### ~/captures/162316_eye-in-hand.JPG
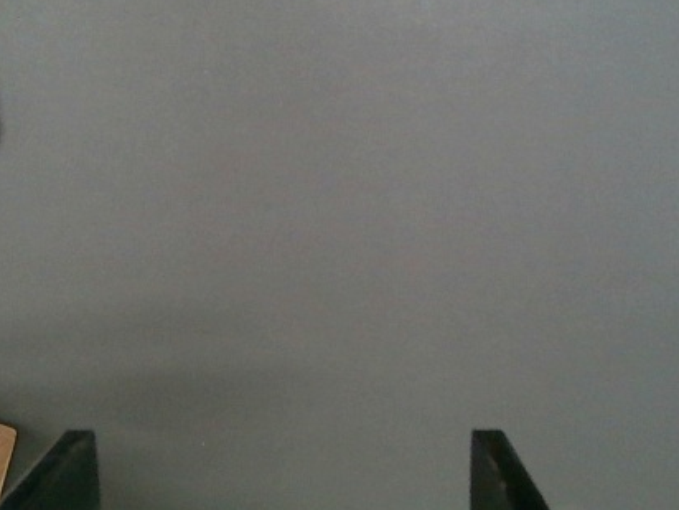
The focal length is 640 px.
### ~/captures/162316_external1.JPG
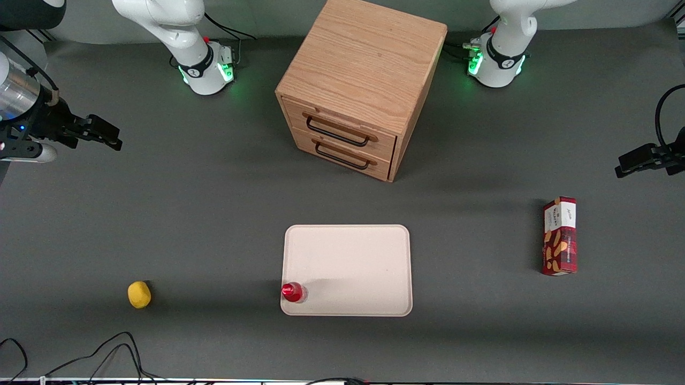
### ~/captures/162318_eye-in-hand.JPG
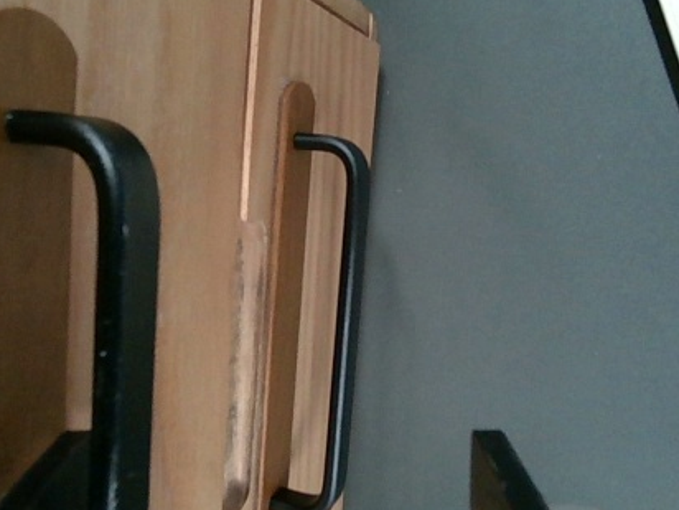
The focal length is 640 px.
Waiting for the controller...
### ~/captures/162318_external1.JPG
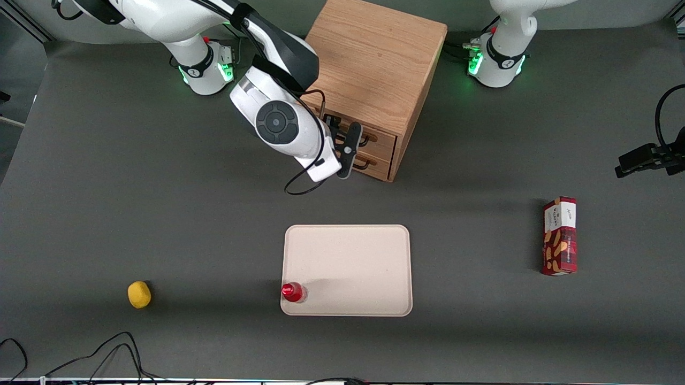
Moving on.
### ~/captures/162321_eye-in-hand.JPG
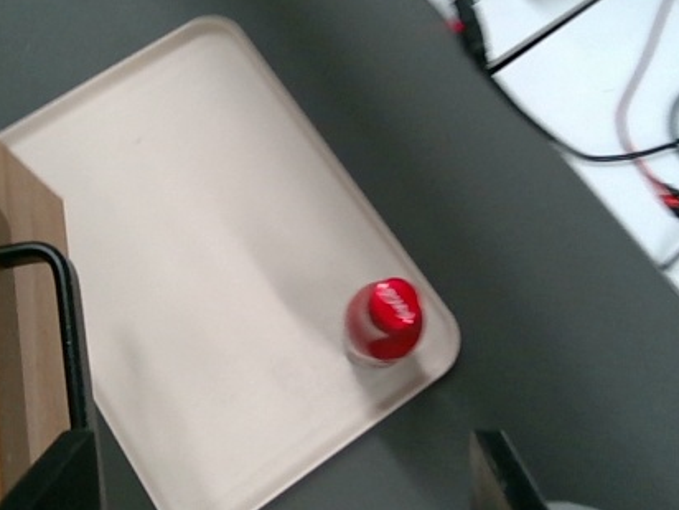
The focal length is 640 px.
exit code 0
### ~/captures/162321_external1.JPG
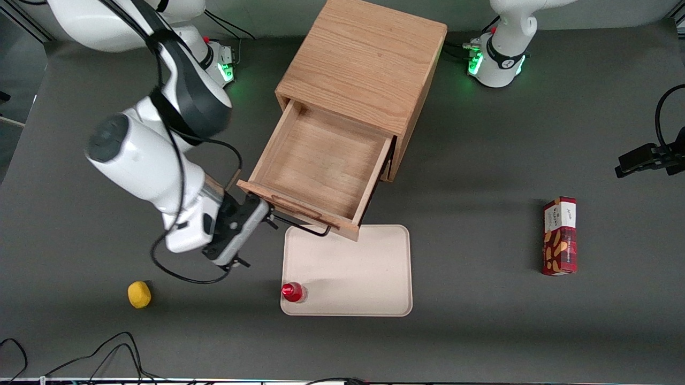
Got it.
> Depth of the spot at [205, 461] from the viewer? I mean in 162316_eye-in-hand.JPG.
661 mm
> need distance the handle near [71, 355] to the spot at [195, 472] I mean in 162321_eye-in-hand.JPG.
289 mm
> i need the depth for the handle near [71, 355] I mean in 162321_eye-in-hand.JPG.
240 mm
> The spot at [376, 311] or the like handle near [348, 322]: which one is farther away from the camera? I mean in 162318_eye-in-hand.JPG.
the spot at [376, 311]
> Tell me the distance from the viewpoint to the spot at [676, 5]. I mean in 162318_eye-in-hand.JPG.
326 mm
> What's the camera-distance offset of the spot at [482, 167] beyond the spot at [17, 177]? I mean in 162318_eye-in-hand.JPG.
240 mm
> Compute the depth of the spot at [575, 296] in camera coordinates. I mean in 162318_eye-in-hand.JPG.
364 mm
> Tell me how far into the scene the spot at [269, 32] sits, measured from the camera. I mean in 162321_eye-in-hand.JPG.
584 mm
